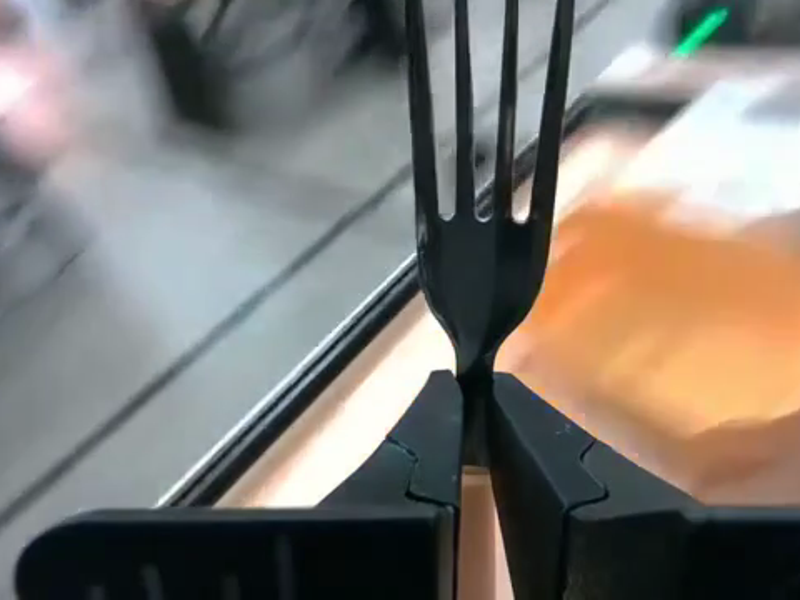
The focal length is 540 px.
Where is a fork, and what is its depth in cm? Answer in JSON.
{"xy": [482, 250], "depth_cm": 10.3}
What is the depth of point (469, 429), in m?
0.095
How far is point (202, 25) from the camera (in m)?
3.091
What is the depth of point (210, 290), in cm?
215.6
